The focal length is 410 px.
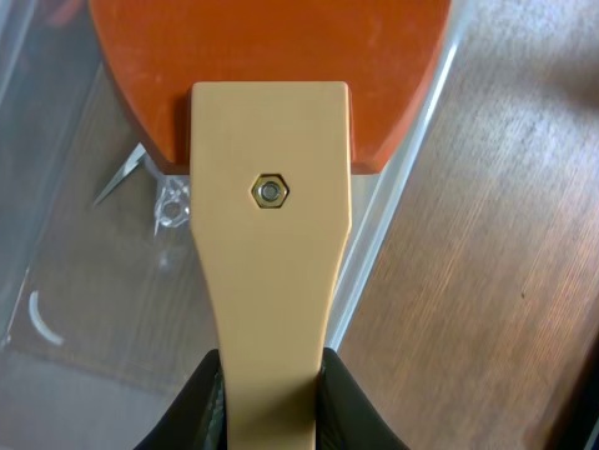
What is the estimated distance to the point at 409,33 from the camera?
87mm

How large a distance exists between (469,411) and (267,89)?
337mm

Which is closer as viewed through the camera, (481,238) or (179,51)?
(179,51)

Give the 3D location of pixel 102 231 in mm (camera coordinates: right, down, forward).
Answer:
(-130, 5, 259)

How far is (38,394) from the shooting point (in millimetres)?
263

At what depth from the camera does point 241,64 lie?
84 mm

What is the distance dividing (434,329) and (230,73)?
11.16 inches

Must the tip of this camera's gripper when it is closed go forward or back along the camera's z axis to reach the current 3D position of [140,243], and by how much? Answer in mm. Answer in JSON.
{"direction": "forward", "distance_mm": 170}

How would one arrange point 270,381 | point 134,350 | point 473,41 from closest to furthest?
1. point 270,381
2. point 134,350
3. point 473,41

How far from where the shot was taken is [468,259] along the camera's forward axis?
1.034 feet

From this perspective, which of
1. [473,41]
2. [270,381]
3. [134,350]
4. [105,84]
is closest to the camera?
[270,381]

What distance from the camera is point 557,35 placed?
309 mm

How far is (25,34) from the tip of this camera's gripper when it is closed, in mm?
170

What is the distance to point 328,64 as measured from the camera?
0.280 feet

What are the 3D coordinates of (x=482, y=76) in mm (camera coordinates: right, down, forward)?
(132, -107, 301)

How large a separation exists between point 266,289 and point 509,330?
1.019ft

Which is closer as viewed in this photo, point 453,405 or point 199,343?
point 199,343

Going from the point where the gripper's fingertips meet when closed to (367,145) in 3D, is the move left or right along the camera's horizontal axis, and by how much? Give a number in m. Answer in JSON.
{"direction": "right", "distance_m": 0.021}

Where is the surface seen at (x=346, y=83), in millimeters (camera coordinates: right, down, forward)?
(10, -29, 85)

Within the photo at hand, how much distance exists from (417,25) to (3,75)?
0.17 m

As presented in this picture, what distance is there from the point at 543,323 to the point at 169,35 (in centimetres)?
35.6

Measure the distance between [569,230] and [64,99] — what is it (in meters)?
0.38

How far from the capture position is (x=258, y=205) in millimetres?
82

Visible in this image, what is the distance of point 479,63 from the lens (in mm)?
299

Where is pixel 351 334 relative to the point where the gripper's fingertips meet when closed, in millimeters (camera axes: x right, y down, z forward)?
(45, 47, 208)

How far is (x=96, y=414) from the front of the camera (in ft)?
0.89

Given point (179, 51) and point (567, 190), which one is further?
point (567, 190)
